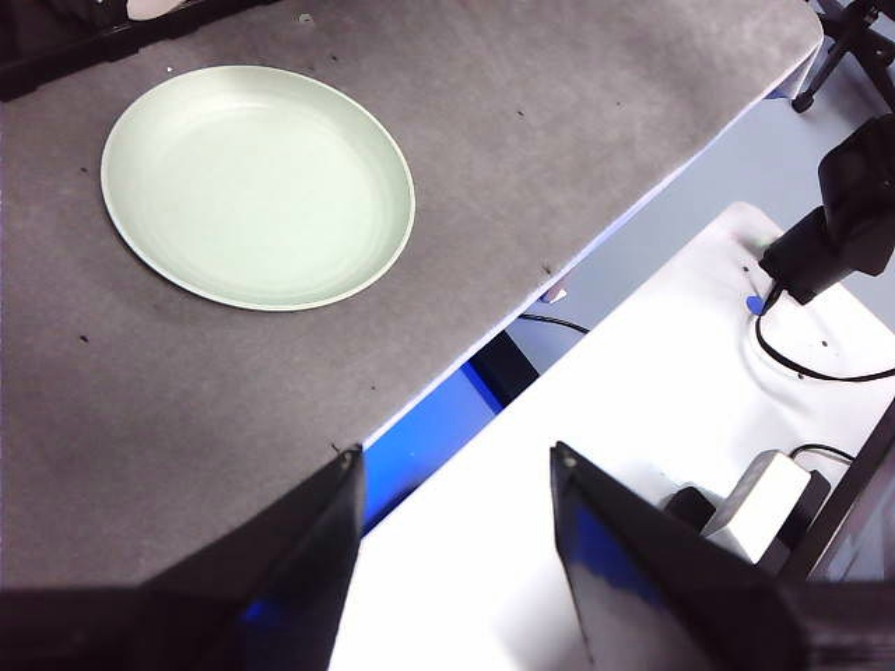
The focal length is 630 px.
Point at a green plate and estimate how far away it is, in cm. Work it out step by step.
Location: (259, 186)
Edges: (101, 188), (413, 188)
Span in the image = 413 - 101 = 312 px
True span: about 20.0 cm
Depth = focal length * true span / span in the image = 630 * 20.0 / 312 = 40.4 cm
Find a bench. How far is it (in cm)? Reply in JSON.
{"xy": [560, 126], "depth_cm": 57.4}
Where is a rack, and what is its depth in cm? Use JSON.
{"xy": [84, 34], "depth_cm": 43.9}
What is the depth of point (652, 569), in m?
0.082
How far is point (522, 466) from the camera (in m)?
0.434
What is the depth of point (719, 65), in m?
0.688
